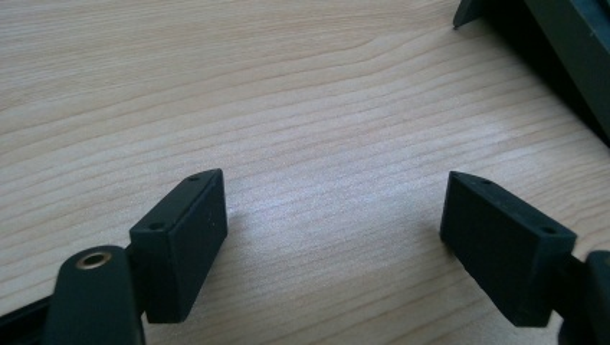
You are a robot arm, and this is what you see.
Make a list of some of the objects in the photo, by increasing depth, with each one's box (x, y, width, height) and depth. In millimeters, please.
black plastic object: [0, 170, 227, 175]; 57 mm
black plastic object: [440, 172, 170, 172]; 73 mm
black plastic object: [453, 0, 157, 145]; 119 mm

